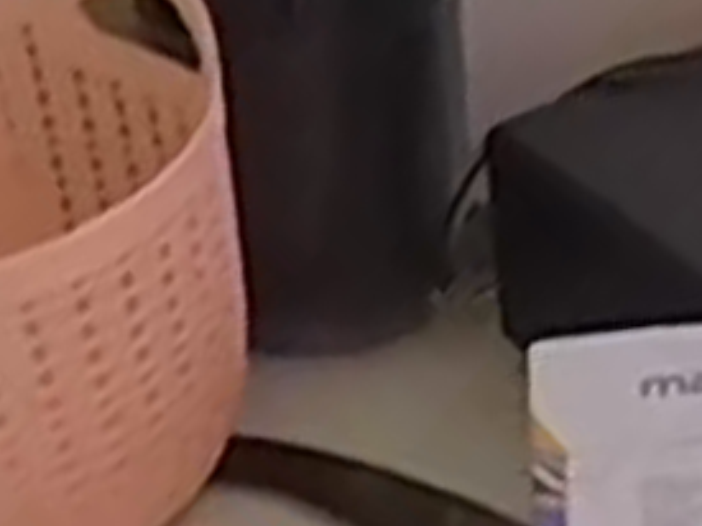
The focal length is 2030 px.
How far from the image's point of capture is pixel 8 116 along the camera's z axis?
68.7 cm

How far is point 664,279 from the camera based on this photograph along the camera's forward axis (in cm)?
57.2

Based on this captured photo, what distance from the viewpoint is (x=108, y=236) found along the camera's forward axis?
545 millimetres

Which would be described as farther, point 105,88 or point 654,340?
point 105,88

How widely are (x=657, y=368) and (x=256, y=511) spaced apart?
0.159 m

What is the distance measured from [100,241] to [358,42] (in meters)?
0.133

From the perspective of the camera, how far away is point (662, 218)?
579 mm

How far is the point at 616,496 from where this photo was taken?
0.488 m

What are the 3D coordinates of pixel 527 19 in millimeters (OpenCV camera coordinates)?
(78, -108, 903)

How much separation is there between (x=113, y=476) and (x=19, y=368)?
0.053m

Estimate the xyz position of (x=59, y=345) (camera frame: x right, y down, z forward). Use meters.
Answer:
(-0.079, 0.022, 0.547)

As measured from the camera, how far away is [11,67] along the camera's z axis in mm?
678

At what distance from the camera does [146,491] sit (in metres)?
0.595

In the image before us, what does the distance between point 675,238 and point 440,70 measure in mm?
127

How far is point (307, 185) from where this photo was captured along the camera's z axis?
0.673 m

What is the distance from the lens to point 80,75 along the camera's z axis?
67.4 cm

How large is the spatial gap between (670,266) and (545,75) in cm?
35.7

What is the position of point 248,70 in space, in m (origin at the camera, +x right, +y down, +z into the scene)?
(-0.033, -0.062, 0.653)

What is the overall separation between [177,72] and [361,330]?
4.74 inches
